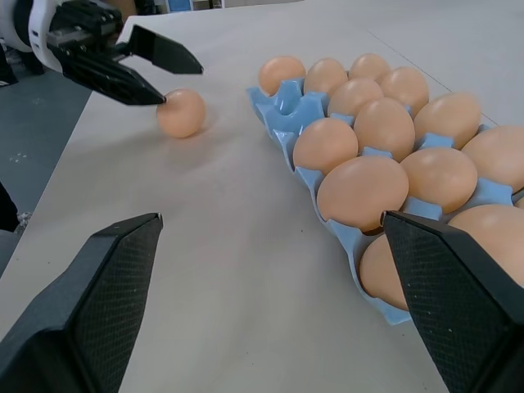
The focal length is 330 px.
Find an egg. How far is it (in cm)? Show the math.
Pixel: (366, 186)
Edge pixels: (324, 179), (403, 202)
Span in pixels = √((403 − 324)² + (202 − 179)²) = 82 px
True span ≈ 4.4 cm
Distance = focal length × true span ÷ span in pixels = 330 × 4.4 ÷ 82 = 17.7 cm
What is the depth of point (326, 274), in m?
0.188
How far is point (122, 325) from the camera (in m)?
0.073
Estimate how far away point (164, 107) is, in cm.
27.7
